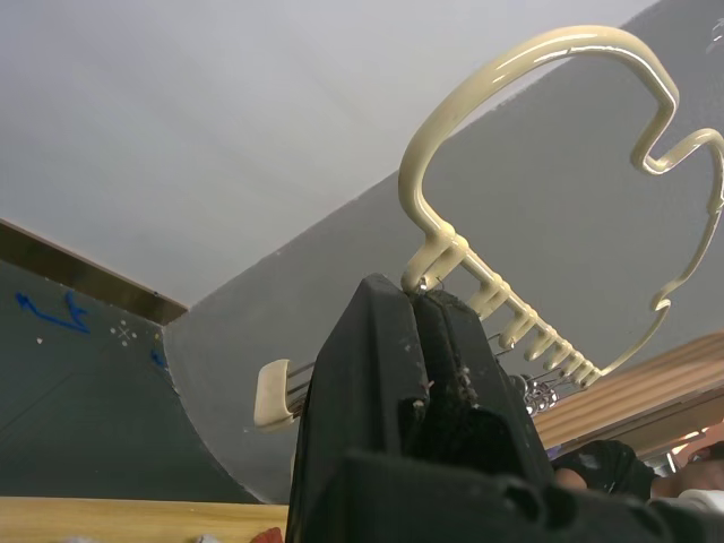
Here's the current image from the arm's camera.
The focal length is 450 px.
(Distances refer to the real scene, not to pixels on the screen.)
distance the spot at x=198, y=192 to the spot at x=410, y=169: 85 cm
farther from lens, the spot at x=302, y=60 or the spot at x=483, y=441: The spot at x=302, y=60
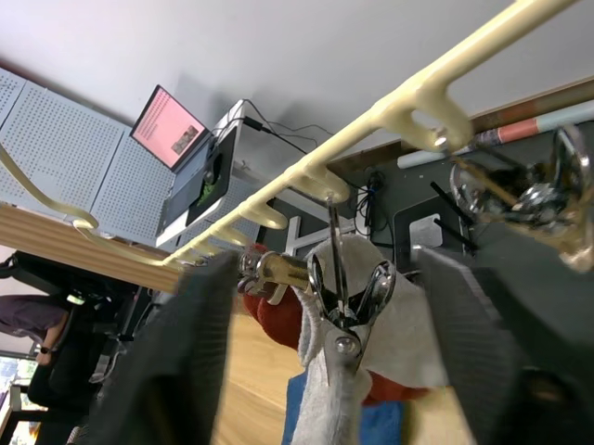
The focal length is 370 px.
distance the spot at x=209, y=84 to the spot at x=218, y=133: 18 cm
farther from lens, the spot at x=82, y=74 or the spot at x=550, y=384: The spot at x=82, y=74
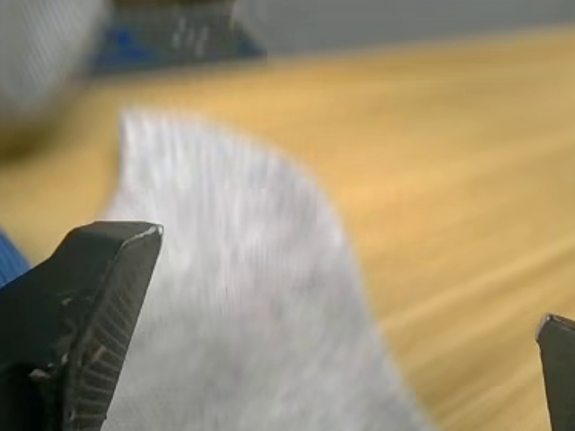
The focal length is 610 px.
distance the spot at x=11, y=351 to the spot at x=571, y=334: 8 cm
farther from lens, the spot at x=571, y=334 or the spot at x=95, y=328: The spot at x=571, y=334
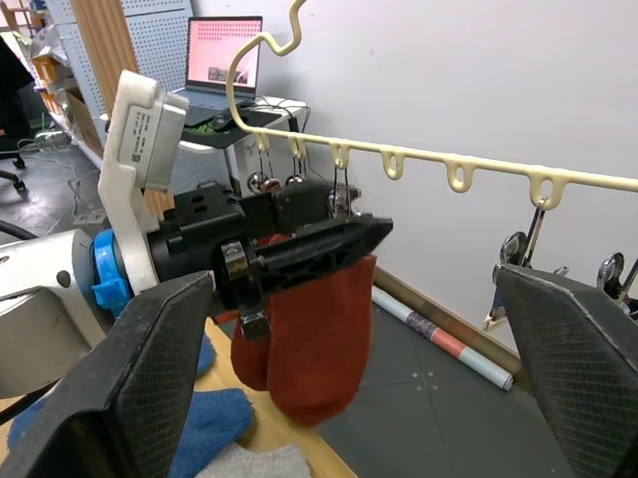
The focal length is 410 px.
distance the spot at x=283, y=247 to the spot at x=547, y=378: 12 cm
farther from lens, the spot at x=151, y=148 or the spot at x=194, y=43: The spot at x=194, y=43
